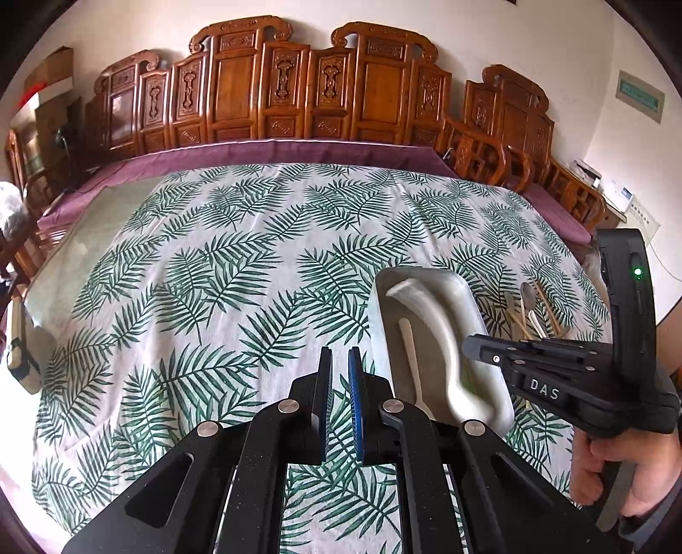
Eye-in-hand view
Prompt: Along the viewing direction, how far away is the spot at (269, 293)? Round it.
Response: 33 centimeters

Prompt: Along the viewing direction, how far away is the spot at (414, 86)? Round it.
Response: 95 centimeters

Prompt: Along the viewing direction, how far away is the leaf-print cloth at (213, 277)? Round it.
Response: 34 centimeters

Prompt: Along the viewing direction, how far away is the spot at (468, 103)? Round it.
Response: 100 centimeters

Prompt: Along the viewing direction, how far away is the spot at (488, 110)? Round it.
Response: 101 centimeters

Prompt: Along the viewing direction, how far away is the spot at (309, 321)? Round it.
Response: 31 centimeters

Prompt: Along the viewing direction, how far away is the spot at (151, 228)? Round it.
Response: 40 centimeters

